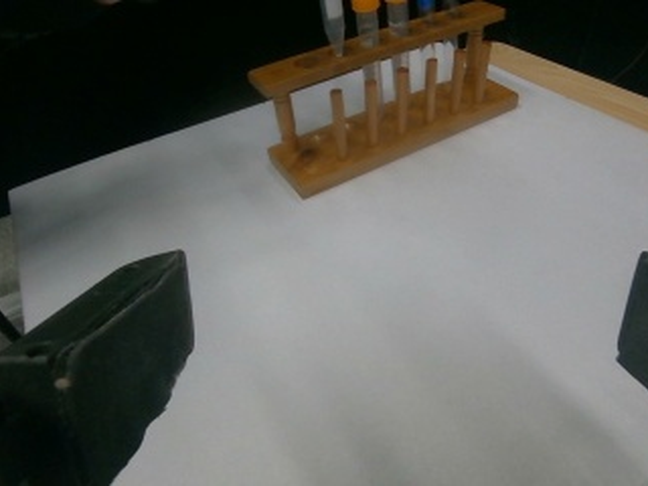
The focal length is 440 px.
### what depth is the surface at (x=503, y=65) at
53.3cm

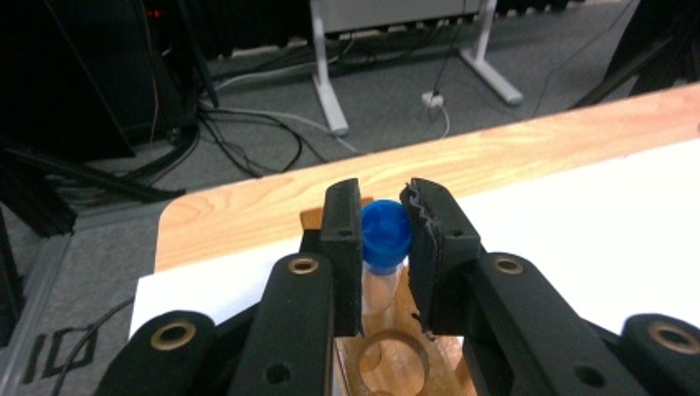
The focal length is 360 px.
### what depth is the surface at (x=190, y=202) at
32.2cm

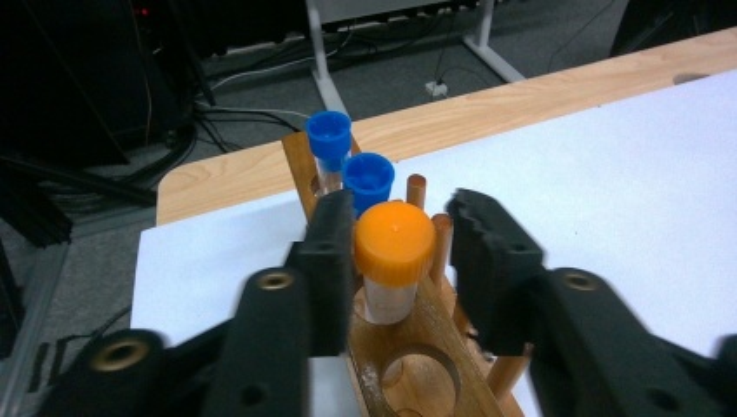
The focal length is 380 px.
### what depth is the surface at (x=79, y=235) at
112.3cm

